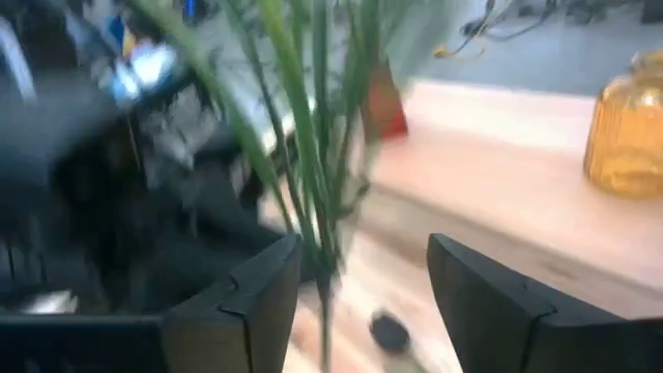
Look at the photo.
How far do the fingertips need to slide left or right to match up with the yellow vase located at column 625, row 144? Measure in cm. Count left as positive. -19.5
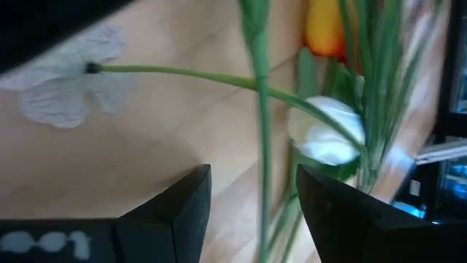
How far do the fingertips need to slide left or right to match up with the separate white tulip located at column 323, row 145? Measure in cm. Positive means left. -3.2
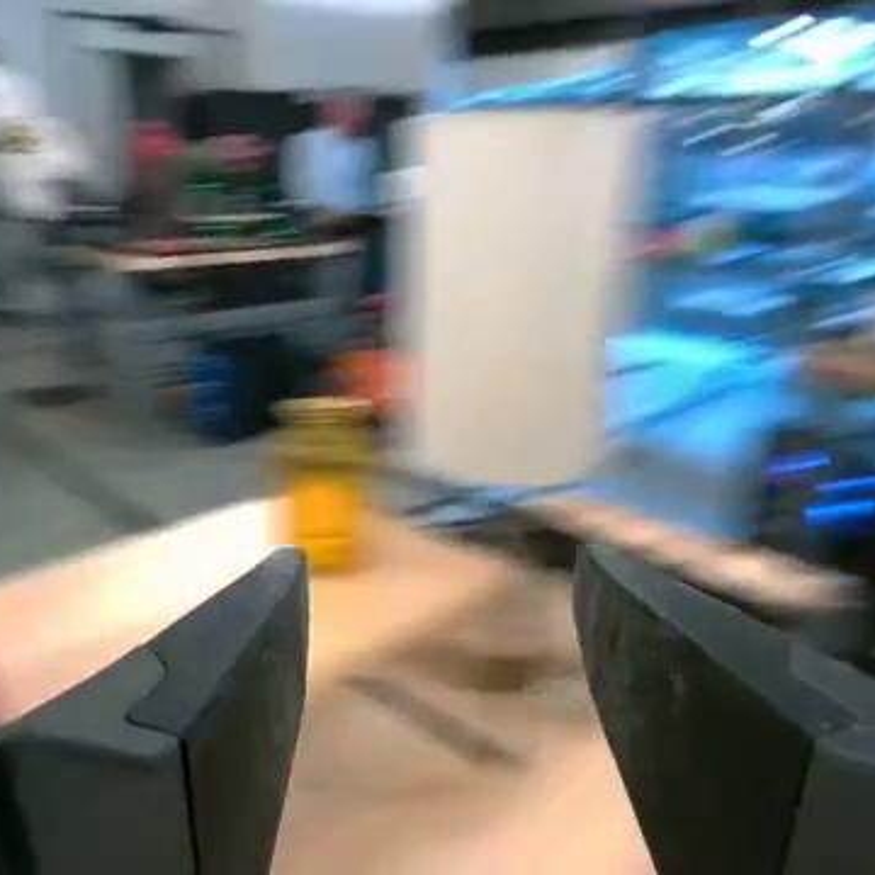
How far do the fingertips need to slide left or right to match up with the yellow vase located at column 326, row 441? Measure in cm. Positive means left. 4.0
